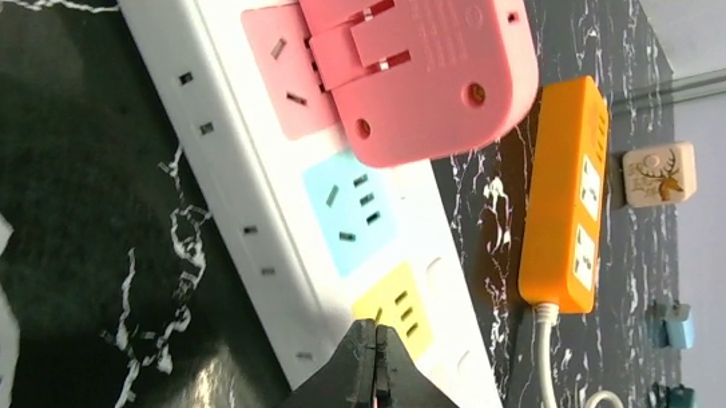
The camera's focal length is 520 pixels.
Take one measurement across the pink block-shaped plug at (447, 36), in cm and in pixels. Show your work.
Actual span ≈ 5.8 cm
Endpoints: (313, 63), (527, 20)
Apparent span = √((527 − 313)² + (63 − 20)²) = 218 px
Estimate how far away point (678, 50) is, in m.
0.73
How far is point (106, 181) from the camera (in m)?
0.13
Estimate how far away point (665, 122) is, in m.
0.71
